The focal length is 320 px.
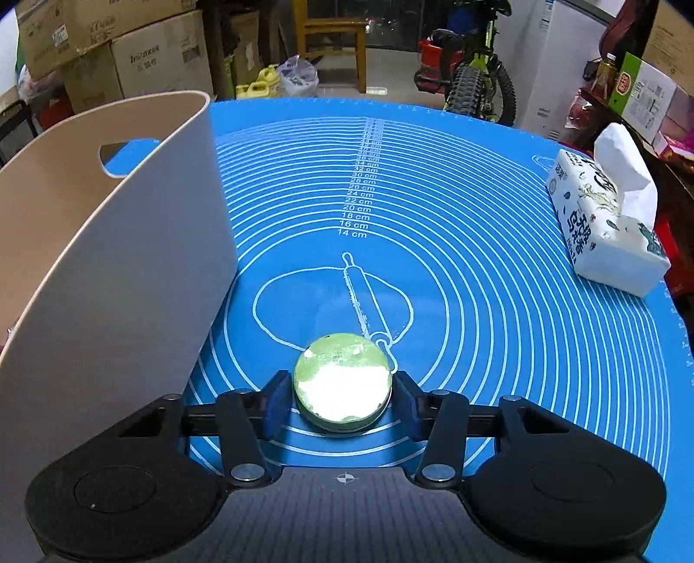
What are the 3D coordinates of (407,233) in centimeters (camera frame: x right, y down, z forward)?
(4.3, -5.3, 23.1)

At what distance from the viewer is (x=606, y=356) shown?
0.173 metres

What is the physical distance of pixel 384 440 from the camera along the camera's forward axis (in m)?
0.150

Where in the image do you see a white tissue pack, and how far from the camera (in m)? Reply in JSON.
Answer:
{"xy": [616, 225], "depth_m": 0.175}

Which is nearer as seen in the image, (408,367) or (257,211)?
(408,367)

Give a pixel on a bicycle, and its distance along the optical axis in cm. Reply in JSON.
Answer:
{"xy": [477, 78], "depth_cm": 43.3}

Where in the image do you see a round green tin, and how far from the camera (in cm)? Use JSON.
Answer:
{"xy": [343, 381], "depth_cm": 13.5}

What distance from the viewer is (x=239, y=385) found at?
0.540 feet

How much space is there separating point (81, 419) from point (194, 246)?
0.092 m

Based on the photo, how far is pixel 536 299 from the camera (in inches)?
7.85

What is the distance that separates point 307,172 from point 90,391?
9.89 inches

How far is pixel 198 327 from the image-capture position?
0.516 feet

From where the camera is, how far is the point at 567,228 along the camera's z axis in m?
0.229

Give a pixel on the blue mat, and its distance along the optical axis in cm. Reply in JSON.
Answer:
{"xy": [477, 260], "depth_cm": 21.8}

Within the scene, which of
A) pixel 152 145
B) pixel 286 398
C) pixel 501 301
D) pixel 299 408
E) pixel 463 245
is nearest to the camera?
pixel 286 398

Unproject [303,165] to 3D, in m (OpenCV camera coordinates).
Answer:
(-0.042, -0.132, 0.282)

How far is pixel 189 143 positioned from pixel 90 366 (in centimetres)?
9.1

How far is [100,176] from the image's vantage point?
7.14 inches

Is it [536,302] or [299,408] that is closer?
[299,408]

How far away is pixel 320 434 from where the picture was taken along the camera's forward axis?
5.93 inches

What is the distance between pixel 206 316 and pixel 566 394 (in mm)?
216
